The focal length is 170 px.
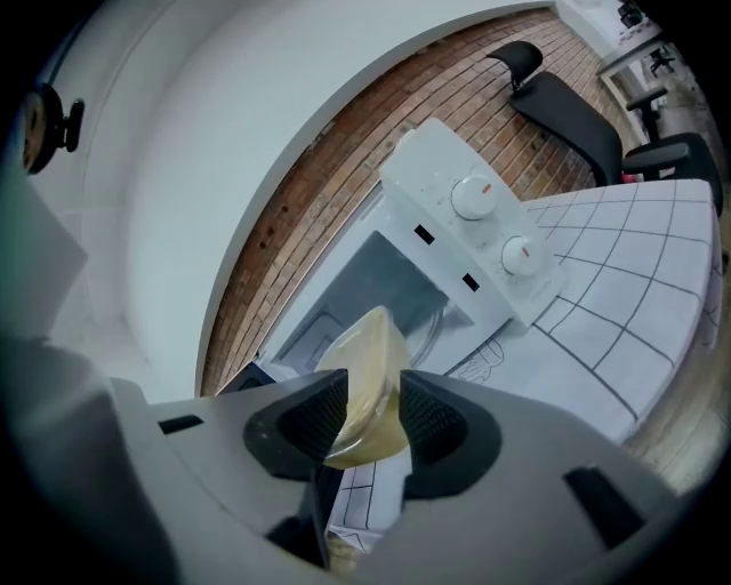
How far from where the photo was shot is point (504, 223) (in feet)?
0.440

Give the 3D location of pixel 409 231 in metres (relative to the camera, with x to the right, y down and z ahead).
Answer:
(0.043, -0.063, 0.180)

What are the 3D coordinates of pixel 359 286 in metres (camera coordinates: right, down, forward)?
(-0.029, -0.007, 0.489)

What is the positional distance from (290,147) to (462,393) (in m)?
0.733

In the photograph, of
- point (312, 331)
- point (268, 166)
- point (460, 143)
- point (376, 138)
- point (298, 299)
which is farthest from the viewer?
point (376, 138)

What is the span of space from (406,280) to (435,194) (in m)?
0.325

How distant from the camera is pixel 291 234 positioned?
2.173 feet

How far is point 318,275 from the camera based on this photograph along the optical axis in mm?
206

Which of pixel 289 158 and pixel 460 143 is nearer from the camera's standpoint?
pixel 460 143

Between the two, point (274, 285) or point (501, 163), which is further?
point (274, 285)

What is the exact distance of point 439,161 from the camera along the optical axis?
0.127 meters

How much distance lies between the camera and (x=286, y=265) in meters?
0.702

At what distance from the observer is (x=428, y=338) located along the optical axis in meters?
0.262

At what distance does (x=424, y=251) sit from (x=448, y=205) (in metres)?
0.058

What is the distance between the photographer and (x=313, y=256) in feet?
2.219

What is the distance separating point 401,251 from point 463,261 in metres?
0.070

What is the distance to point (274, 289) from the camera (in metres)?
0.742

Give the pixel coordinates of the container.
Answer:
[368,383]
